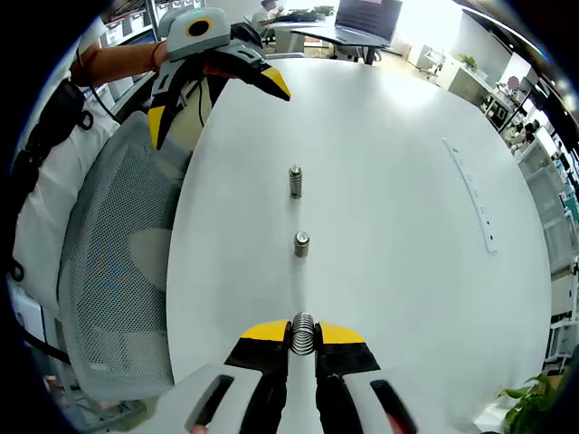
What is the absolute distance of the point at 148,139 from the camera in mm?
231

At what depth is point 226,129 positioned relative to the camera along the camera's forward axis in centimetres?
32.5

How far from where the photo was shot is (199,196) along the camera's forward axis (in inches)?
10.64

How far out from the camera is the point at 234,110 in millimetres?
350

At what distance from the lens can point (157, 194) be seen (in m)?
0.260

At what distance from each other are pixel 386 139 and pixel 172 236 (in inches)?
16.48

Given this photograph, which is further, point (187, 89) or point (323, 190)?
point (187, 89)

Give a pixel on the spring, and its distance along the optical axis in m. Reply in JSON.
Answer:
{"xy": [302, 332], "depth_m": 0.101}

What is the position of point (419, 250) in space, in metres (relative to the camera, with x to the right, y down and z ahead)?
(0.179, 0.029, 0.242)

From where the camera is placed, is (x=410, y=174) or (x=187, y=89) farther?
(x=187, y=89)

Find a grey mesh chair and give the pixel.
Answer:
(109,262)

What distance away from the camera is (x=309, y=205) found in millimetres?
265

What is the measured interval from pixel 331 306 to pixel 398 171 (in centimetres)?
25.0

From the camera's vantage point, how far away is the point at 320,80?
1.332 feet

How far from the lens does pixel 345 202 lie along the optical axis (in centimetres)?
26.7

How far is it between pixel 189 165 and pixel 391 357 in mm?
443

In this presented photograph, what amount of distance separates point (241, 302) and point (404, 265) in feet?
0.731

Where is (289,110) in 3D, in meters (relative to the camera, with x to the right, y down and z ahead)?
(-0.017, -0.252, 0.344)

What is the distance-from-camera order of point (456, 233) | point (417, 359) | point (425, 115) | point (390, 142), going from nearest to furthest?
point (417, 359) → point (456, 233) → point (390, 142) → point (425, 115)
